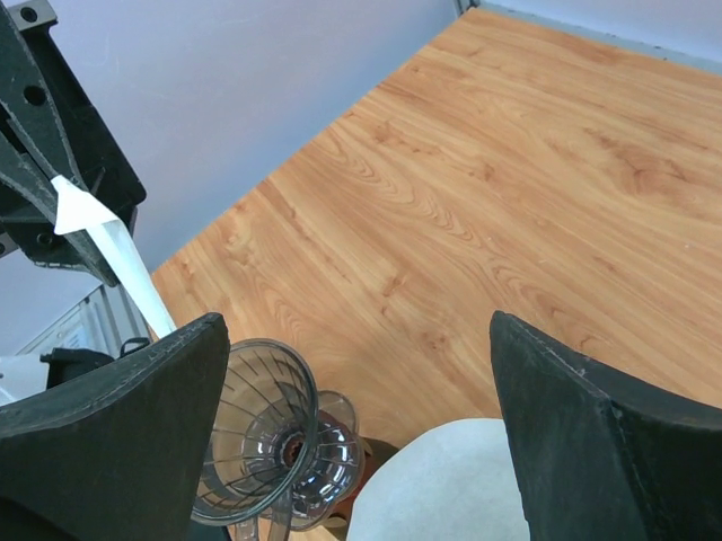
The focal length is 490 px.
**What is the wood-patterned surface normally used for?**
It is normally used to support objects placed on it.

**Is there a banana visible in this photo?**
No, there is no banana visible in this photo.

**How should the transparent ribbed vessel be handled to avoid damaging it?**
Gently, without squeezing hard

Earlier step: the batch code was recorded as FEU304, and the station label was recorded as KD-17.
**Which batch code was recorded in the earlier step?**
FEU304

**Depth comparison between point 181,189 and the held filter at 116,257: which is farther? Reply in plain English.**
Of point 181,189 and the held filter at 116,257, the more remote from the camera is point 181,189.

